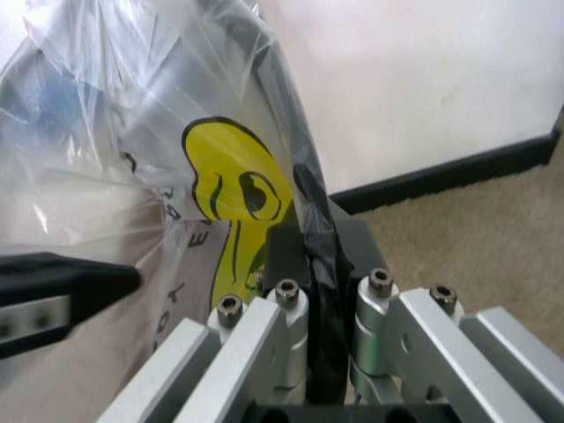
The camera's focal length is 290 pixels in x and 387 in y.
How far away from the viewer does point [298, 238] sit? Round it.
~11 cm

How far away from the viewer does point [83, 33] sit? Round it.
~14 cm

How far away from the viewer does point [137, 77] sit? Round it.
~13 cm

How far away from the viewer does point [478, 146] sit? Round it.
~48 cm

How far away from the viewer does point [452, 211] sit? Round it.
~51 cm

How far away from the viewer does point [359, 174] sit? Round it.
~51 cm

